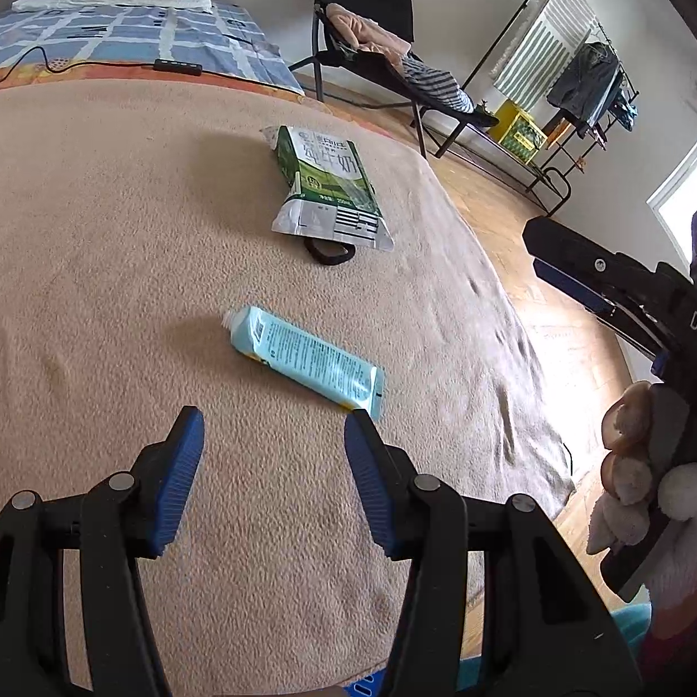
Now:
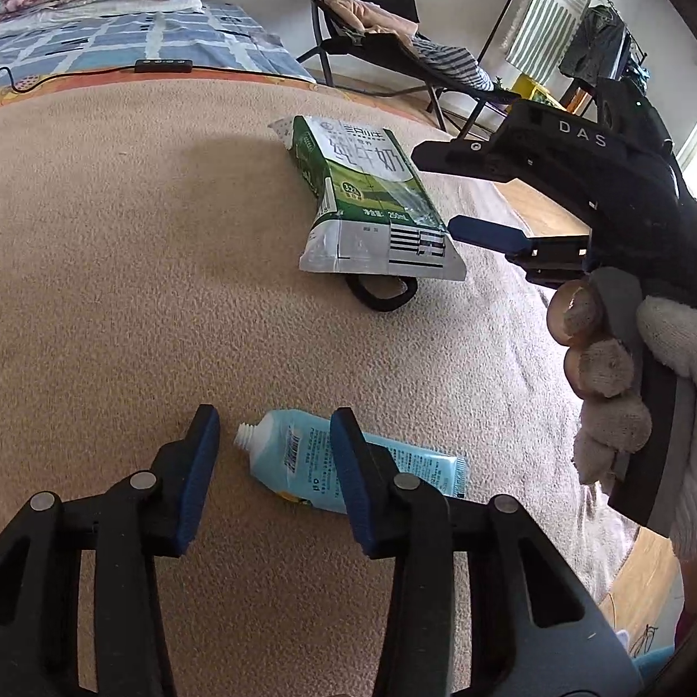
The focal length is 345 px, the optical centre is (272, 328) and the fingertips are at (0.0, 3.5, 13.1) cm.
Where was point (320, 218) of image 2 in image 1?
[289, 198]
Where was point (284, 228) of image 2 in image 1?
[264, 203]
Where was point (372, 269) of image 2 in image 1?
[322, 235]
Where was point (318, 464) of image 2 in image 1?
[275, 342]
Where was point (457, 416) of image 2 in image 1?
[378, 342]
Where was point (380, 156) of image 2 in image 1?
[340, 160]
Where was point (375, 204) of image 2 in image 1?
[329, 193]
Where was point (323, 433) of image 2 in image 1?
[279, 326]
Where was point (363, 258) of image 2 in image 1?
[316, 227]
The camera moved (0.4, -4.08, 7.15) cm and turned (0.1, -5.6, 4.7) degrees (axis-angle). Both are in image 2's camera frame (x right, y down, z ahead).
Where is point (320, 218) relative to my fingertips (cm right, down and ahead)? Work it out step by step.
In image 1: (289, 198)
Lens distortion: too large to triangulate
Depth by eye ≈ 15.7 cm
Right of the camera ≈ 2.3 cm
Down from the camera ≈ -5.2 cm
Offset = (right, down, depth) − fingertips = (2.3, -5.2, 15.7) − (0.0, 3.5, 13.1) = (2.3, -8.7, 2.6) cm
If I closed now, would that point be between the fingertips? no
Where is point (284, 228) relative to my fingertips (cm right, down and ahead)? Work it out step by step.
In image 1: (264, 203)
Lens distortion: too large to triangulate
Depth by eye ≈ 18.3 cm
Right of the camera ≈ 0.7 cm
Down from the camera ≈ -5.5 cm
Offset = (right, down, depth) − fingertips = (0.7, -5.5, 18.3) − (0.0, 3.5, 13.1) = (0.7, -9.0, 5.2) cm
If I closed now, would that point be between the fingertips? no
